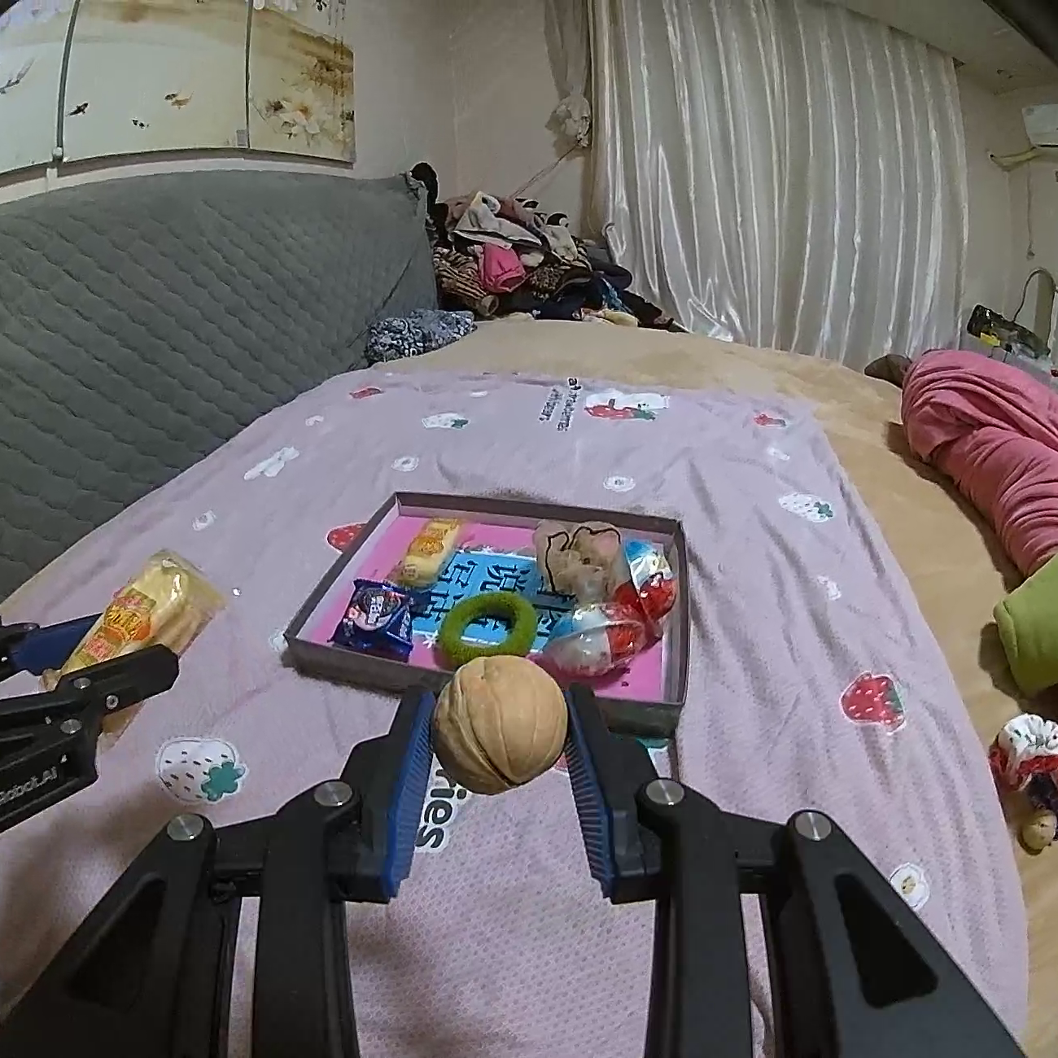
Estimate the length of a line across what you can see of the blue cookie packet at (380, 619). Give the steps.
True size: about 5.7 cm
Edges: (346, 608), (412, 630)
Size in the image = sqrt((412 - 346)^2 + (630 - 608)^2) = 70 px
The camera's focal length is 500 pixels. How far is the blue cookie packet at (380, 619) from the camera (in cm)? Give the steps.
Depth = focal length * true size / size in the image = 500 * 5.7 / 70 = 40.7 cm
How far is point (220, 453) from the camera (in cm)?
68.1
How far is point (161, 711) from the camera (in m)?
0.321
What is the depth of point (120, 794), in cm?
25.5
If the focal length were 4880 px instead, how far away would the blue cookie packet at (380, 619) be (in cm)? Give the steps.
Depth = focal length * true size / size in the image = 4880 * 5.7 / 70 = 397.4 cm
